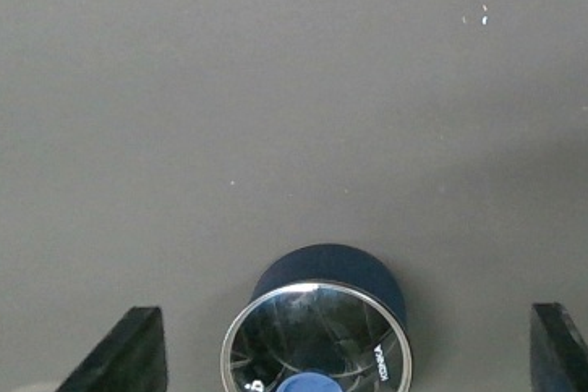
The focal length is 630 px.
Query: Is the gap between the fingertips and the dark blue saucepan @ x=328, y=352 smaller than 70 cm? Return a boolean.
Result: true
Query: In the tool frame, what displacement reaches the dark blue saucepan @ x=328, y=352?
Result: left: 4.5 cm / down: 19.1 cm / forward: 38.0 cm
